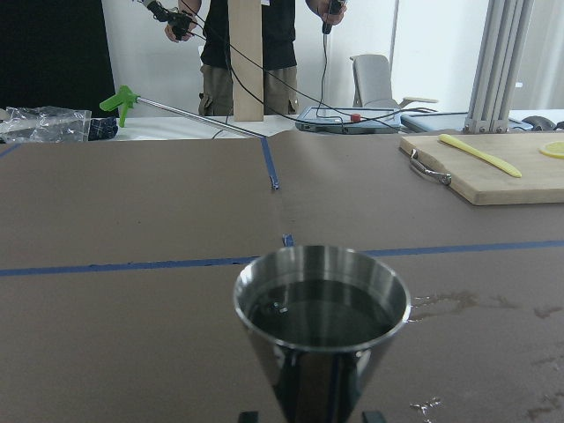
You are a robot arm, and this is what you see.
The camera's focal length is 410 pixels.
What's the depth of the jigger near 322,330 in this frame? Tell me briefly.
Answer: Its depth is about 14.2 cm.
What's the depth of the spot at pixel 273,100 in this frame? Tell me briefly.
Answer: Its depth is about 166.3 cm.
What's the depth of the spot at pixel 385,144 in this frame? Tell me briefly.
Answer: Its depth is about 68.4 cm.
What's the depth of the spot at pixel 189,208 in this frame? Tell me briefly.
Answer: Its depth is about 44.7 cm.
